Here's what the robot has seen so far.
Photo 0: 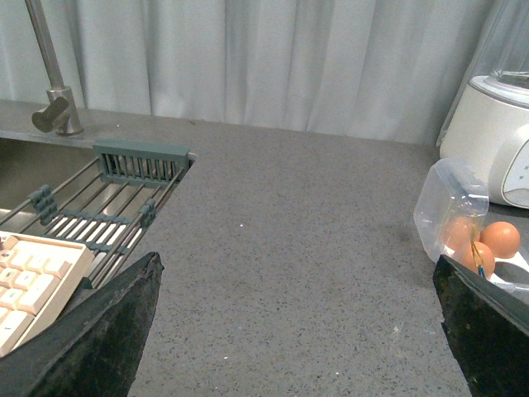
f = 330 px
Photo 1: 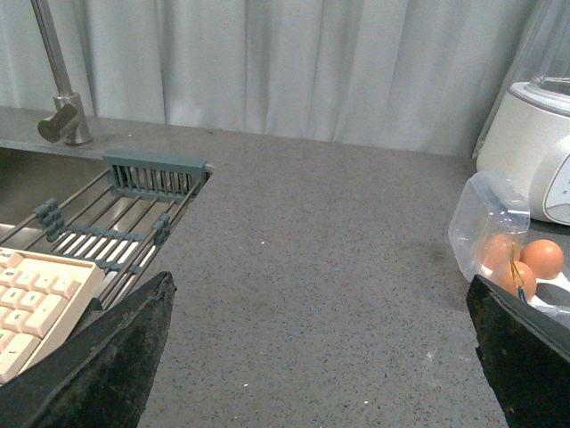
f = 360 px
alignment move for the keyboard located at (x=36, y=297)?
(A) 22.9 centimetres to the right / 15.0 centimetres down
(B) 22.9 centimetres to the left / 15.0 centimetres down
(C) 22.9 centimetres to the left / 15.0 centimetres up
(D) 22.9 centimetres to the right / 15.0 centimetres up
B
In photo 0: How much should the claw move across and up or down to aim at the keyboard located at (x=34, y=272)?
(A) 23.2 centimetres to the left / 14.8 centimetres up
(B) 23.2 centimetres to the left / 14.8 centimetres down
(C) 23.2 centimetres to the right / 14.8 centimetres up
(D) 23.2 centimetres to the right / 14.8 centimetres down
B
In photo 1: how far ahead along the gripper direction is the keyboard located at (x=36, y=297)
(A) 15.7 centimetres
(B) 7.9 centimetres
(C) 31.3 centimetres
A
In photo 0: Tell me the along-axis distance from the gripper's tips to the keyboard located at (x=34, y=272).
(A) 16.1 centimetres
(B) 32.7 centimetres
A
